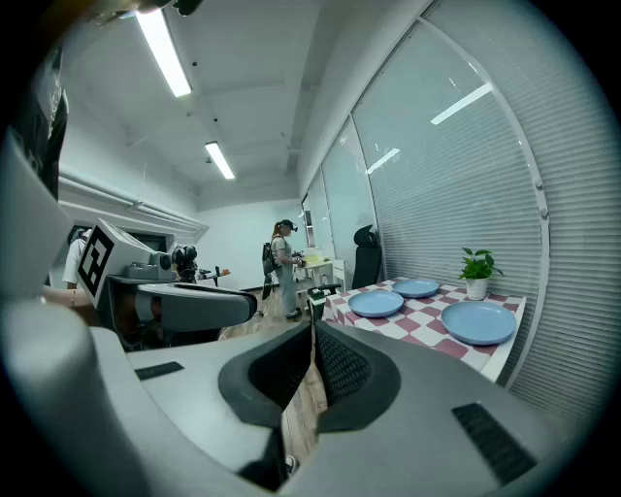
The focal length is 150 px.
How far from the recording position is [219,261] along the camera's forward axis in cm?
372.6

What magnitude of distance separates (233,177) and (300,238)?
2.358 m

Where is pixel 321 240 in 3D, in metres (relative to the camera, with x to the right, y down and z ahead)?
(0.181, -0.168, 2.853)

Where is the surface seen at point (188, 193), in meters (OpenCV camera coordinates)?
(-3.408, -1.521, 3.182)

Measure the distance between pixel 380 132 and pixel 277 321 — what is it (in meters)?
2.596

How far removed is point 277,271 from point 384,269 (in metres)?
1.426

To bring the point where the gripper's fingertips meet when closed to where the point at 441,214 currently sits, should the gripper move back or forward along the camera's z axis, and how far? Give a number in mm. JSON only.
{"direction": "forward", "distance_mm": 549}

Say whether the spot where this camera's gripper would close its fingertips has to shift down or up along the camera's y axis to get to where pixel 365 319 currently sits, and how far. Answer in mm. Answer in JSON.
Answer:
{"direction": "down", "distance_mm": 225}

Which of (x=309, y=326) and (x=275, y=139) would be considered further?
(x=275, y=139)

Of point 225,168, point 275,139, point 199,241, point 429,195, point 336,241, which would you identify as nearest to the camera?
point 429,195

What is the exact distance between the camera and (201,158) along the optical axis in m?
2.557

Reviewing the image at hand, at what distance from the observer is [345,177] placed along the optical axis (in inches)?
62.88

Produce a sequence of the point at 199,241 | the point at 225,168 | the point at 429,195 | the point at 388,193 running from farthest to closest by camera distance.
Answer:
the point at 199,241, the point at 225,168, the point at 388,193, the point at 429,195

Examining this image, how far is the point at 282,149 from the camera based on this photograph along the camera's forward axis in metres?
3.112

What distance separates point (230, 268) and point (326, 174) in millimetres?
3474

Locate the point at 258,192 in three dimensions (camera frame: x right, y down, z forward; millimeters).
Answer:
(-1593, -1662, 4031)

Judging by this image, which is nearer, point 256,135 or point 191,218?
point 256,135

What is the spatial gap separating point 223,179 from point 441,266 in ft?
16.611

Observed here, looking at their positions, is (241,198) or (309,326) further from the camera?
(241,198)

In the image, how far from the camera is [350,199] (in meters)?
1.585

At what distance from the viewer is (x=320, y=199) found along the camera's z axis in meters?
2.554

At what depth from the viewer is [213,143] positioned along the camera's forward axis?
169.2cm

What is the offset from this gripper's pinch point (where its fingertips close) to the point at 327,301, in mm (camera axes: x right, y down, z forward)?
(96, 258, 726)

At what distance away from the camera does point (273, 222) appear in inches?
161.49

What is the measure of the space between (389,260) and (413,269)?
0.257 metres

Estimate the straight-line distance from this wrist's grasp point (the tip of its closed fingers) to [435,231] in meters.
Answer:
0.972

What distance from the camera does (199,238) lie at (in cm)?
361.1
